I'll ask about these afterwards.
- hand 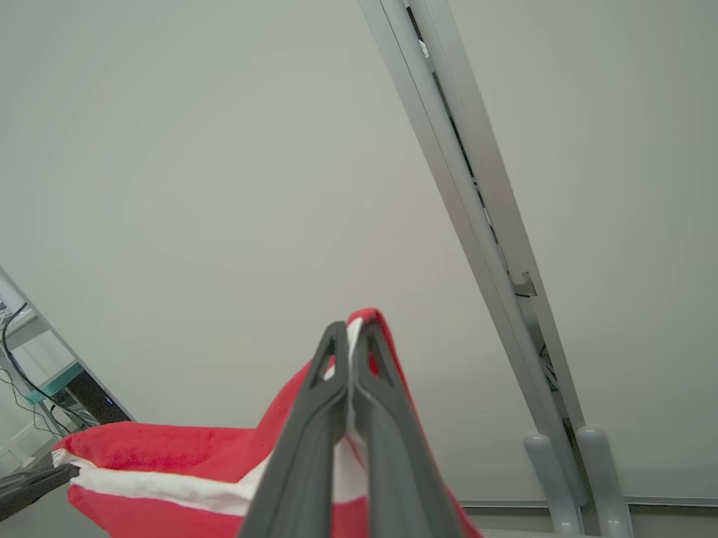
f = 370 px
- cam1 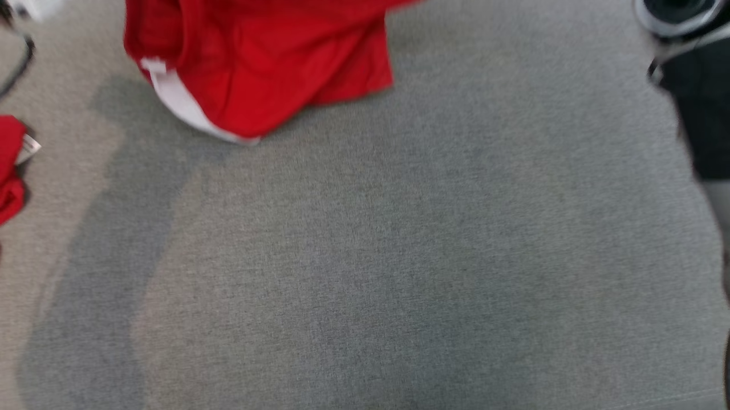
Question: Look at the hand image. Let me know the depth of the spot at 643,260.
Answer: ~387 millimetres.

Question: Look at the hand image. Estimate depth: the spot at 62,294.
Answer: ~762 millimetres.

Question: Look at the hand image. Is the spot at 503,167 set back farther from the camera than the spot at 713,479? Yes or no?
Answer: No.

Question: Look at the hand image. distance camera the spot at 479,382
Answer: ~525 millimetres.

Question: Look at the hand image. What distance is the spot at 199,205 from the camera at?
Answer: ~540 millimetres.

